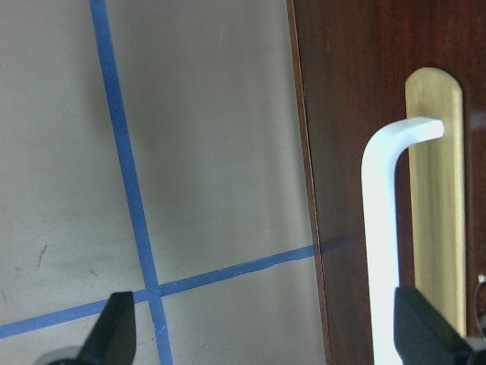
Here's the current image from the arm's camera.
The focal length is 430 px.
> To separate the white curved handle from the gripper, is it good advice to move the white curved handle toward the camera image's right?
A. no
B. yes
B
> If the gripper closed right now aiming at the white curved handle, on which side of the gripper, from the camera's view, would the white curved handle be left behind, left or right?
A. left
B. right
B
